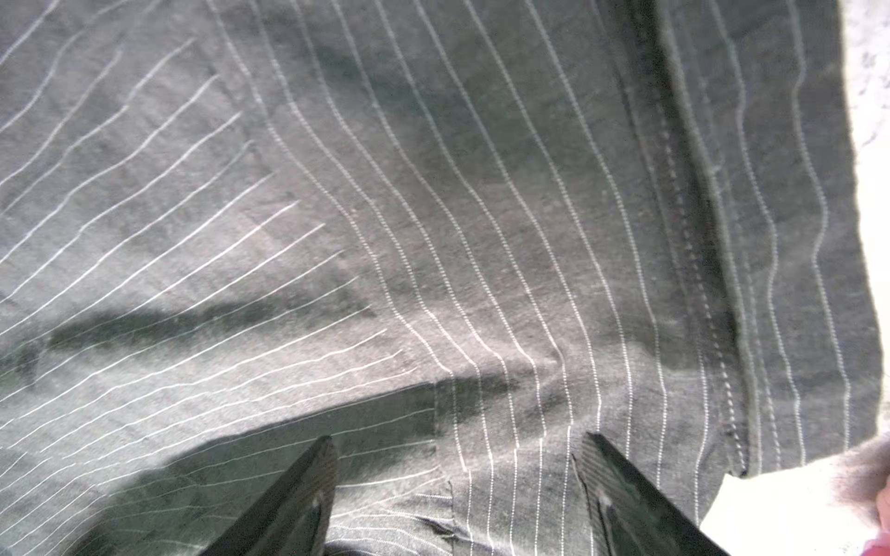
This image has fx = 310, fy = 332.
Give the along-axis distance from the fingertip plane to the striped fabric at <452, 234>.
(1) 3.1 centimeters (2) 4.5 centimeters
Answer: 2
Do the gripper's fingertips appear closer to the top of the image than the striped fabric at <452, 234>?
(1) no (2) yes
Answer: 1
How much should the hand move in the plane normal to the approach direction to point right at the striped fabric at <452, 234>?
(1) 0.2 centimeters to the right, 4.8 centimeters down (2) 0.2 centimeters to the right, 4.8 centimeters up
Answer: 2
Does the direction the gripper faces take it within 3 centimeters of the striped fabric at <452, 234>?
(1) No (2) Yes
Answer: 1
